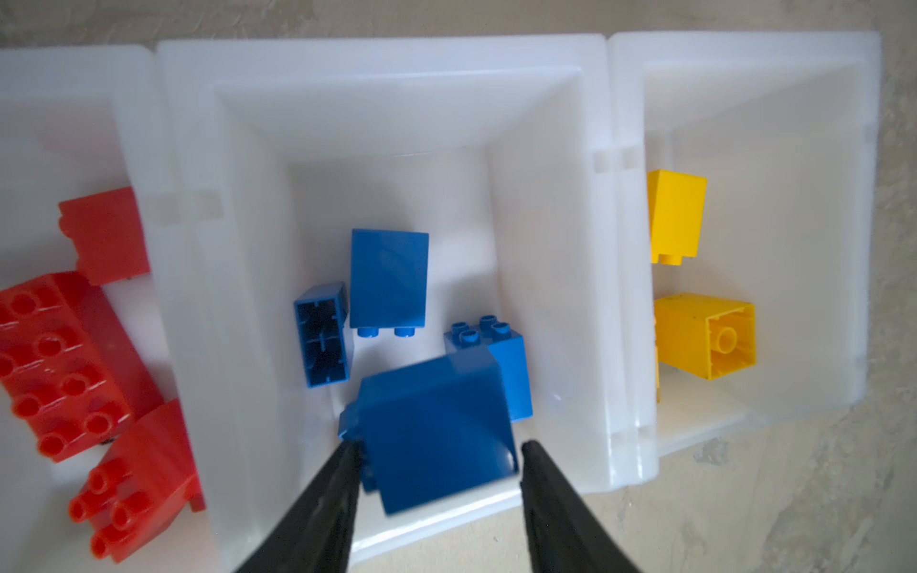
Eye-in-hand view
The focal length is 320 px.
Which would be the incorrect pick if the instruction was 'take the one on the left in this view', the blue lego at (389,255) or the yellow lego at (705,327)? the yellow lego
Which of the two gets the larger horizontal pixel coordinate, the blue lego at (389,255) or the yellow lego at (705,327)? the yellow lego
